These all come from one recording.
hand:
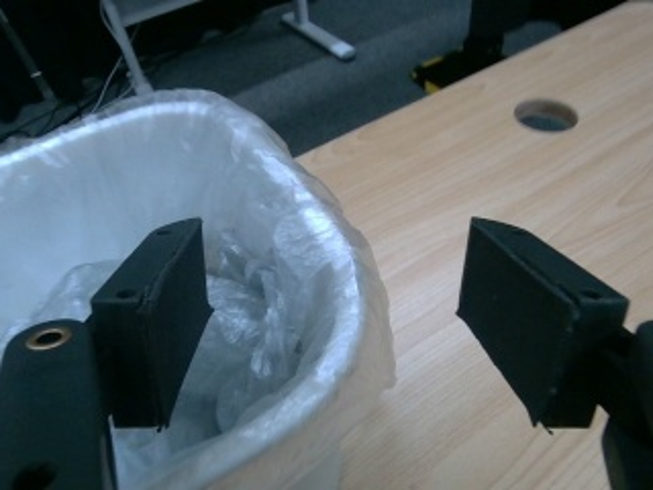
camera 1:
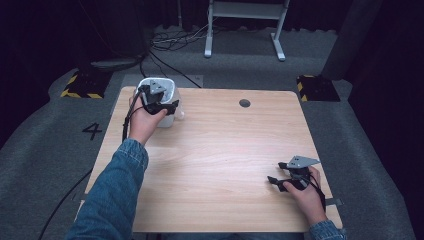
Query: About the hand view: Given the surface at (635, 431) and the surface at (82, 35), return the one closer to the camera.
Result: That's the surface at (635, 431).
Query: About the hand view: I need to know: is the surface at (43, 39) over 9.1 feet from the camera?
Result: no
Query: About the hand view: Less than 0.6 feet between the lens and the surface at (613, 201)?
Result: no
